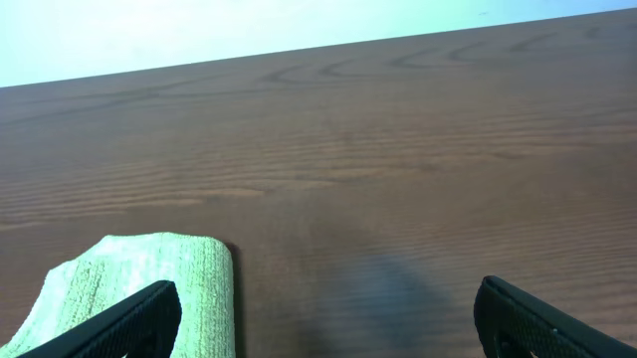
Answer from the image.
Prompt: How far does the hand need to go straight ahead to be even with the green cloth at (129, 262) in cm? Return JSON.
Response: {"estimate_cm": 11.2}

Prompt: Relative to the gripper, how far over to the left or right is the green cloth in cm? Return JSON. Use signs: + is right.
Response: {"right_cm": -13.9}

